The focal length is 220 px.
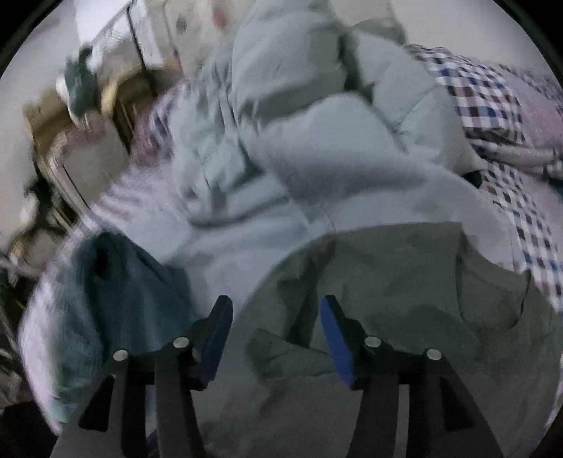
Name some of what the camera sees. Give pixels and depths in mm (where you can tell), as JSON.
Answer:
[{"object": "checked bedsheet", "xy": [493, 88]}, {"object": "olive-grey garment", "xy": [404, 317], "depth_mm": 163}]

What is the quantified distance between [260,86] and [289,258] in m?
0.194

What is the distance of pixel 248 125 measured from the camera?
224 mm

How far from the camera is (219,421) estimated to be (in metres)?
0.127

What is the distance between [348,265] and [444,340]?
4.88 inches

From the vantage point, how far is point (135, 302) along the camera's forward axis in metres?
0.188

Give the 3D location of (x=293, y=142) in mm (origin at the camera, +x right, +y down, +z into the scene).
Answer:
(14, -90, 175)

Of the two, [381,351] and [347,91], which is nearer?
[381,351]

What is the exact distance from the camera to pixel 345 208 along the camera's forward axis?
19.2cm

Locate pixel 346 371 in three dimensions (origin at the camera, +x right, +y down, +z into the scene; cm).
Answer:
(2.5, 4.6, 6.6)

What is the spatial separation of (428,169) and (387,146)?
0.045 metres

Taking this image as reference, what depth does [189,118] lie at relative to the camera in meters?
0.404

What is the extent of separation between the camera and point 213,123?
1.167 ft

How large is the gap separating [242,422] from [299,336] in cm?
9.3

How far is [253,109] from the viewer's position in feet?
0.704

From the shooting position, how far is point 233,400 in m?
0.141

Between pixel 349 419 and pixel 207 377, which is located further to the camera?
pixel 349 419

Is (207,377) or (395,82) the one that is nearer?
(207,377)
